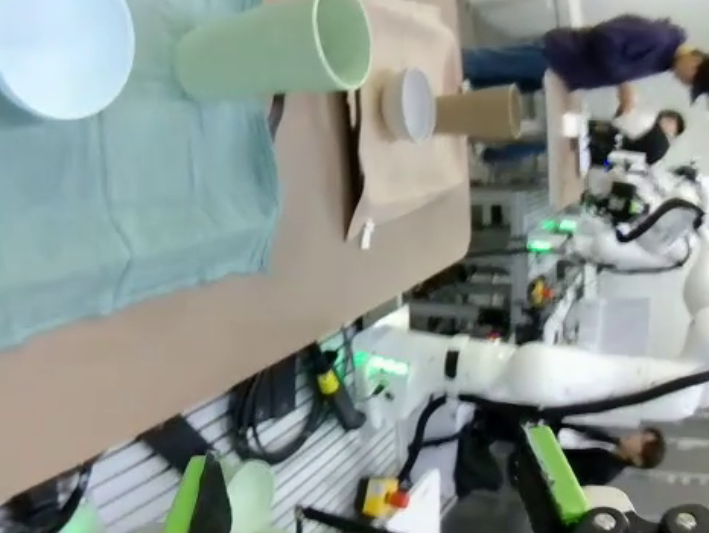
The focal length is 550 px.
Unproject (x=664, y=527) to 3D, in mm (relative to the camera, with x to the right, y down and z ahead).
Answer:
(61, 51, 88)

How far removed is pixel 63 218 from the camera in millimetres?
364

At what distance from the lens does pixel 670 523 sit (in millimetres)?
87

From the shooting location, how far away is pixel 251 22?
377 millimetres

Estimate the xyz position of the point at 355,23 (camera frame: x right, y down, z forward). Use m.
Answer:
(0.002, -0.194, 0.414)

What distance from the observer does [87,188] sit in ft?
1.245

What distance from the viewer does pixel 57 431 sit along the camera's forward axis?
38.2 cm

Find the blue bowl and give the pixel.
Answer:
(61, 37)

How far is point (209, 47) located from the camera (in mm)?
401

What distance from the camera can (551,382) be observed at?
98.4 cm

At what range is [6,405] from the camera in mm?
344
